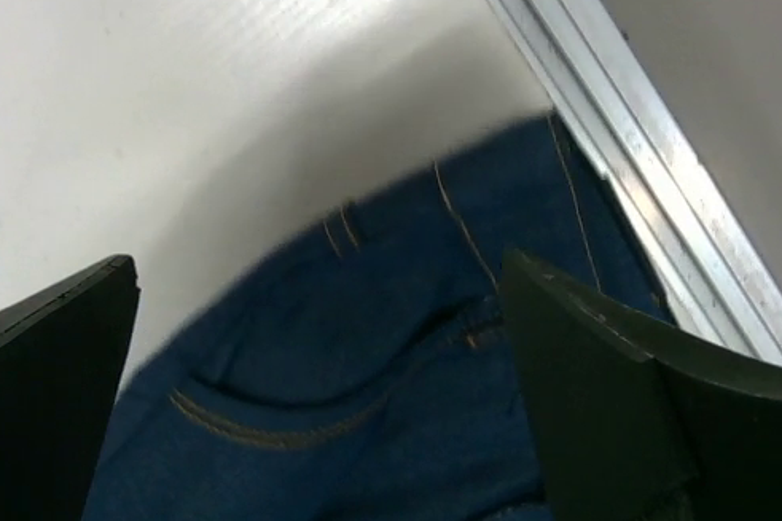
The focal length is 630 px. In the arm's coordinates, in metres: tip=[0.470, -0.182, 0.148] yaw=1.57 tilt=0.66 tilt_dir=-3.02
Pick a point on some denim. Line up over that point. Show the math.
Denim: pixel (333, 415)
Spot straight below the gripper: (354, 167)
Gap right in the picture ≈ -0.005 m
Gap up in the picture ≈ -0.088 m
Picture right, in the arm's axes = (cos(yaw), sin(yaw)) = (cos(1.57), sin(1.57)) = (0.001, 1.000)
Picture up, in the arm's axes = (-sin(yaw), cos(yaw)) = (-1.000, 0.001)
Move = gap right · picture right + gap up · picture up = -0.005 · (0.001, 1.000) + (-0.088) · (-1.000, 0.001) = (0.088, -0.005) m
Goal = tip + move = (0.470, -0.182) + (0.088, -0.005) = (0.558, -0.187) m
Distance to move = √(0.088² + (-0.005)²) = 0.088 m
Lined up already (within 0.02 m)? 0.088 ≥ 0.02, so no
